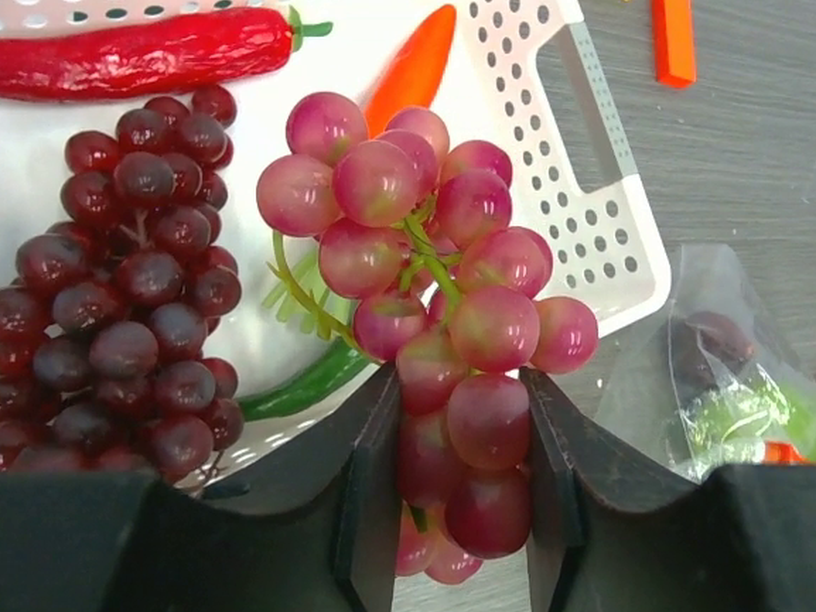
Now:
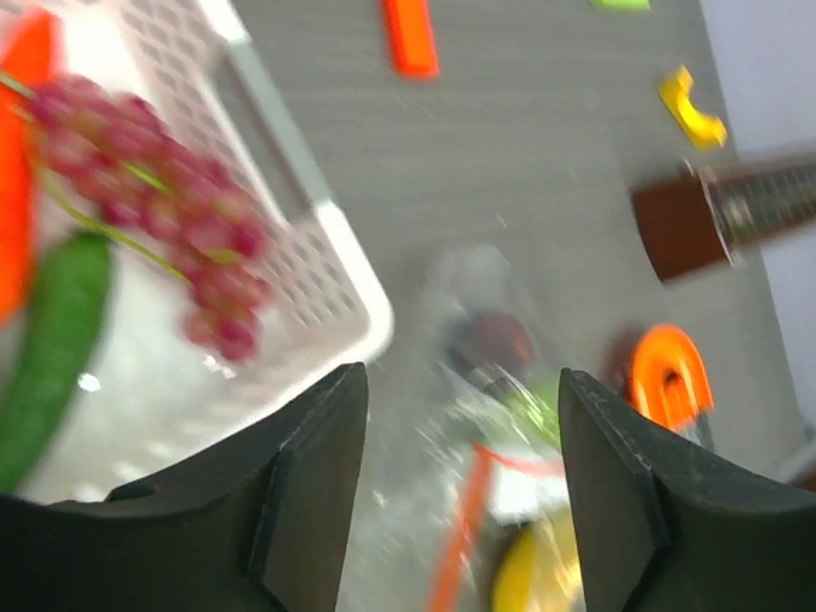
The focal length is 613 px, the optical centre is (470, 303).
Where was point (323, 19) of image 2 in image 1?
[603, 26]
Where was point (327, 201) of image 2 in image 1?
[633, 171]
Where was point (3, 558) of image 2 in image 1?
on the gripper
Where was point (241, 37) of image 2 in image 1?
[579, 19]
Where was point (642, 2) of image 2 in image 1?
out of view
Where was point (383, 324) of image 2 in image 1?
[665, 288]
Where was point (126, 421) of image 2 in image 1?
hidden
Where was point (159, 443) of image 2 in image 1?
hidden
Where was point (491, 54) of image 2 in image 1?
[740, 75]
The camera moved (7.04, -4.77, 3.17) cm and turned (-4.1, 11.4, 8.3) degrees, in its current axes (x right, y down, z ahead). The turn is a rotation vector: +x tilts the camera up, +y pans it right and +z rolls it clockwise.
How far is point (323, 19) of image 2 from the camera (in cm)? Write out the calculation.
Same point in image 1: (603, 26)
Lens distortion: small
With the camera's turn undone = (603, 26) rotated by (4.1, -11.4, -8.3) degrees = (437, -31)
Disparity in x = 437 − 323 = 114 px
Pixels from centre = 437 − 470 = -33 px
Depth = (focal length × move right − pixels from centre × move ahead) / disparity = (613 × 7.04 − (-33) × 3.17) / 114 = (4315.52 − (-104.61)) / 114 = 4420.13 / 114 = 38.8 cm
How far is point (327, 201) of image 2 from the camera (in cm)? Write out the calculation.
Same point in image 1: (633, 171)
Lens distortion: small
With the camera's turn undone = (633, 171) rotated by (4.1, -11.4, -8.3) degrees = (486, 116)
Disparity in x = 486 − 327 = 159 px
Pixels from centre = 486 − 470 = 16 px
Depth = (focal length × move right − pixels from centre × move ahead) / disparity = (613 × 7.04 − 16 × 3.17) / 159 = (4315.52 − 50.72) / 159 = 4264.8 / 159 = 26.8 cm
